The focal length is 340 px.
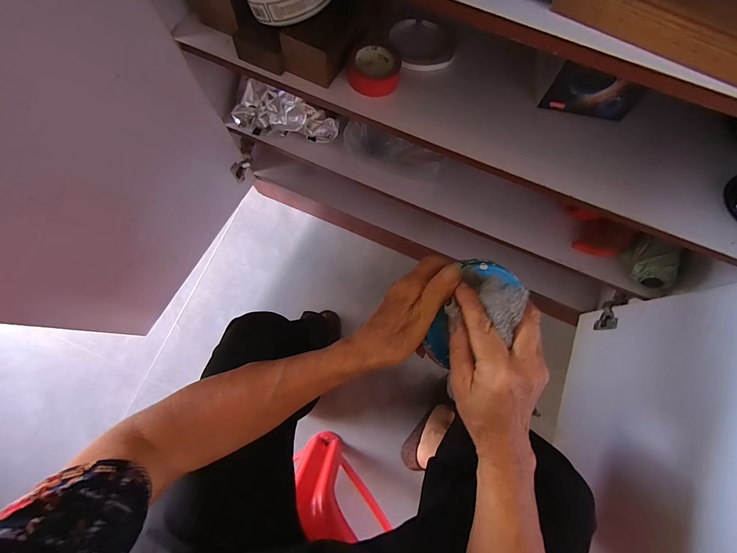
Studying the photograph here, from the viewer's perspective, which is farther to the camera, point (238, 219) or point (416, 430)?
point (238, 219)

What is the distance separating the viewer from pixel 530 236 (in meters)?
0.58

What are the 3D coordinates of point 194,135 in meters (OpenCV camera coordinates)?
(-0.277, -0.223, 0.544)

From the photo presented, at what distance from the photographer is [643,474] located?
43.8 centimetres

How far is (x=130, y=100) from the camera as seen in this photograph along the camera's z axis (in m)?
0.42

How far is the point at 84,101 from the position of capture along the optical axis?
373mm

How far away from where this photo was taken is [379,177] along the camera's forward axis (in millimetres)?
627

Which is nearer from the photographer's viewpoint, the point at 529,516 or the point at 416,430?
the point at 529,516

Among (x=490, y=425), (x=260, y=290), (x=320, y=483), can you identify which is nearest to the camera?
(x=490, y=425)

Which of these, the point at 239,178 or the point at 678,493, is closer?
the point at 678,493

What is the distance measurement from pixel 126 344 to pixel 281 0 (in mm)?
753

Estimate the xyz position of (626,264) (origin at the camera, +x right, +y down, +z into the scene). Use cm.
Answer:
(39.9, -1.9, 53.0)

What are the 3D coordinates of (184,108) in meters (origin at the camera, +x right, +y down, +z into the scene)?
(-0.268, -0.246, 0.500)

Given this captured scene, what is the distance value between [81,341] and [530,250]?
3.126ft

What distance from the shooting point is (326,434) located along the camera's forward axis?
72.2 cm

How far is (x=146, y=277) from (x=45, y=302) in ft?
0.46

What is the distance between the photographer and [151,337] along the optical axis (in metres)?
0.76

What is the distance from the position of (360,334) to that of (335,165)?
429 millimetres

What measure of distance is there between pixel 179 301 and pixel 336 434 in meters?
0.47

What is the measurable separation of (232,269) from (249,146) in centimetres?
28.8

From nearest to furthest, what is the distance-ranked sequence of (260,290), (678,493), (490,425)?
(490,425) → (678,493) → (260,290)

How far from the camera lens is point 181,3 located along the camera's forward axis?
428mm

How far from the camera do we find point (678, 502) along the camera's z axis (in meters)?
0.39
